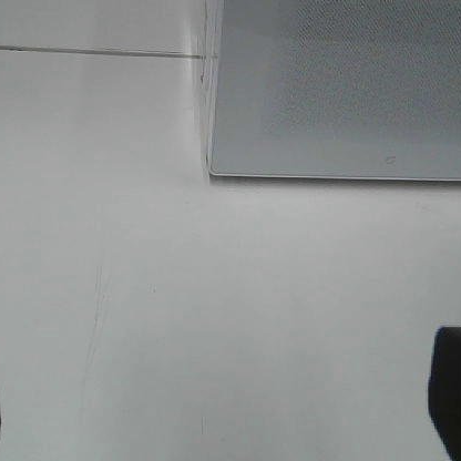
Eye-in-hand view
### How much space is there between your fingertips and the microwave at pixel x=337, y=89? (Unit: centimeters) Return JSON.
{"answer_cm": 40.8}

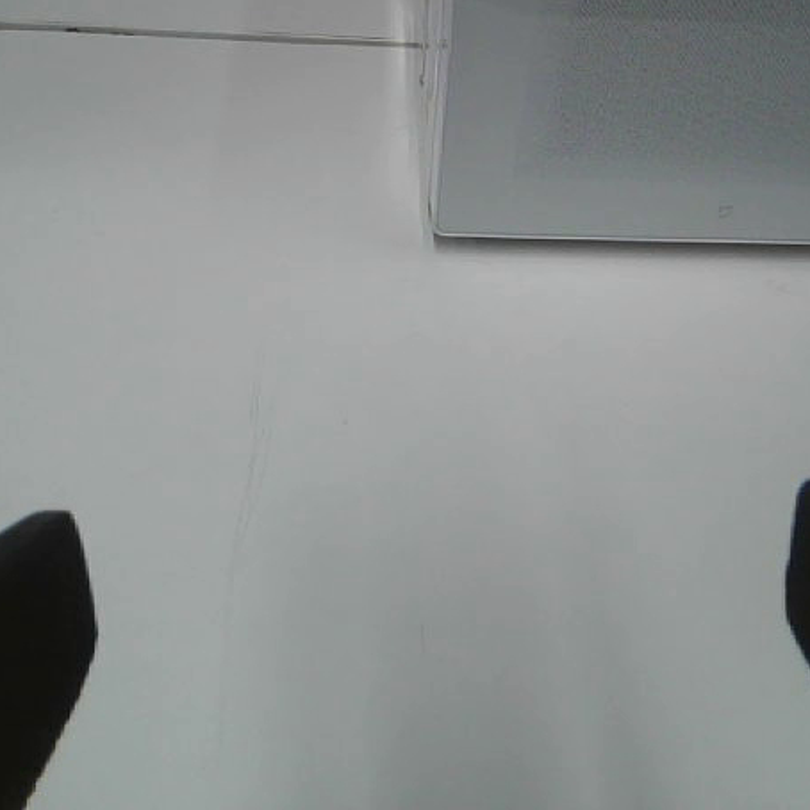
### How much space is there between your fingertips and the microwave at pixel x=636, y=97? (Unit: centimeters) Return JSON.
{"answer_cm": 40.7}

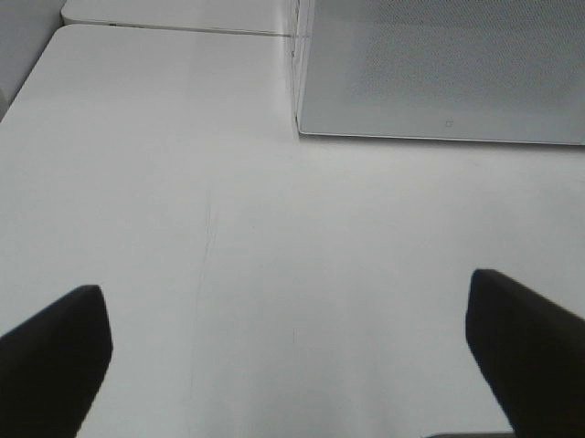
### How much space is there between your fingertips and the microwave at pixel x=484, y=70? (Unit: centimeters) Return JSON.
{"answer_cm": 44.7}

